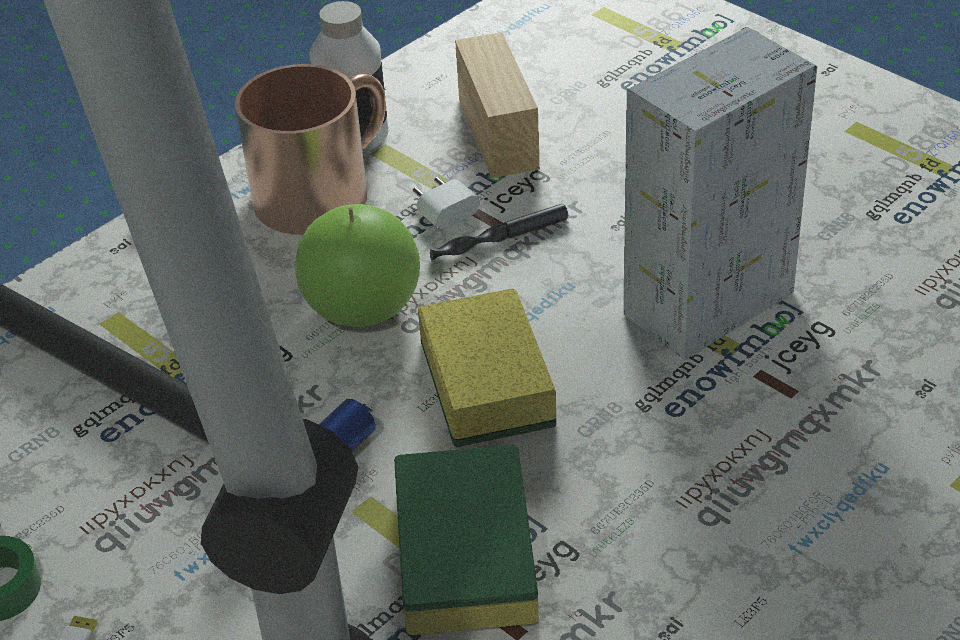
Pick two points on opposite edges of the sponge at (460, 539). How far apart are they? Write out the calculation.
Physical size ≈ 7.3 cm
Endpoints: (399, 545), (529, 533)
Apparent size = √((529 − 399)² + (545 − 533)²) = 131 px
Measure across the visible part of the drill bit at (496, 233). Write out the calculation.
Physical size ≈ 10.5 cm
Endpoints: (430, 255), (567, 210)
Apparent size = √((567 − 430)² + (255 − 210)²) = 144 px
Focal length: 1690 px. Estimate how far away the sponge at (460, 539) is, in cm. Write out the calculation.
Distance from the camera = focal length × physical size / apparent size = 1690 × 7.3 / 131 = 94.2 cm
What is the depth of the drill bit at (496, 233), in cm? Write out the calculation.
Distance from the camera = focal length × physical size / apparent size = 1690 × 10.5 / 144 = 123.2 cm
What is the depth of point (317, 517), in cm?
76.9
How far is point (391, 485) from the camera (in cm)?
102.3
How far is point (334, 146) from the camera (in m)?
1.164
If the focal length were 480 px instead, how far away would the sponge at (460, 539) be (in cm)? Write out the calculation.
Distance from the camera = focal length × physical size / apparent size = 480 × 7.3 / 131 = 26.7 cm
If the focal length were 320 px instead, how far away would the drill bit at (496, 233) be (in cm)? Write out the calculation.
Distance from the camera = focal length × physical size / apparent size = 320 × 10.5 / 144 = 23.3 cm
